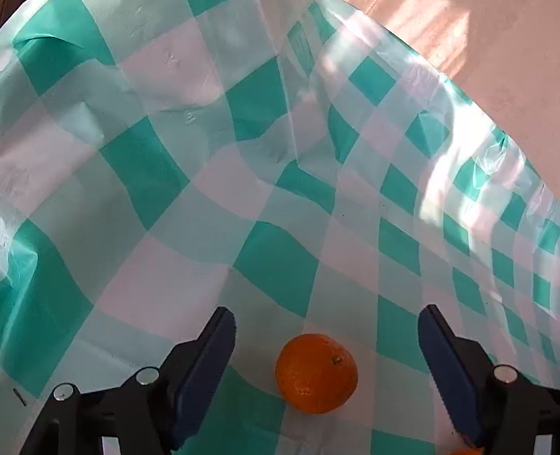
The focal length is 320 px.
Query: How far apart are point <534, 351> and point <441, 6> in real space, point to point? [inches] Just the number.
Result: 37.6
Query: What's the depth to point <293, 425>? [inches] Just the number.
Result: 5.5
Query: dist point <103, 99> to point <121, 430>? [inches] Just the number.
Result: 6.8
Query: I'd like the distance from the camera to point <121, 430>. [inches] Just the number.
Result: 2.1
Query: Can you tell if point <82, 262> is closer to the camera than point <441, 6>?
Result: Yep
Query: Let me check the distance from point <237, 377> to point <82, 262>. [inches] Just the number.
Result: 3.6
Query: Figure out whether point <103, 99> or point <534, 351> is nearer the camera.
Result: point <103, 99>
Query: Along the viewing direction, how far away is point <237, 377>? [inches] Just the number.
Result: 5.5
